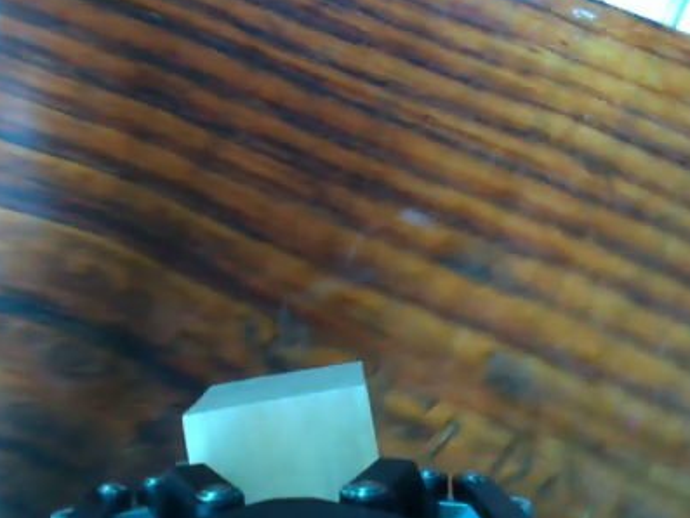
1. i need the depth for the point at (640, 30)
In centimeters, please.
The point at (640, 30) sits about 40.9 cm away.
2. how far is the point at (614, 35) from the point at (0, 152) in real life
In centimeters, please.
Around 33.7 cm, point to point.
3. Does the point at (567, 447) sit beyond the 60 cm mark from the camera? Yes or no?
no
